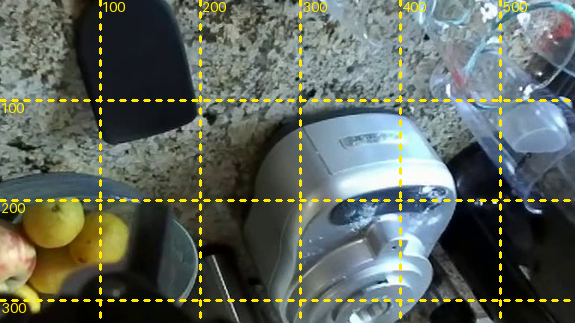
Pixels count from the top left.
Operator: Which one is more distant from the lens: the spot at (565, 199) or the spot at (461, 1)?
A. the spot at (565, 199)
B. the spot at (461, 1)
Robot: A
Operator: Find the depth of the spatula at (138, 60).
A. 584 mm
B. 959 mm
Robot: A
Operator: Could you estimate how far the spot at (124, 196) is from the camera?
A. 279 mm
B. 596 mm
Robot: B
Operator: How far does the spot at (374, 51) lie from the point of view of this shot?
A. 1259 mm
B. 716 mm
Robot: B
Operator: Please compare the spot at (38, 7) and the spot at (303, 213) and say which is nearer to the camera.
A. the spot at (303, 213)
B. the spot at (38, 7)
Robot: B
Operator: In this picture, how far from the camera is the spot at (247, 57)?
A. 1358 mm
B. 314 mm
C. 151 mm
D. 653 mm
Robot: D
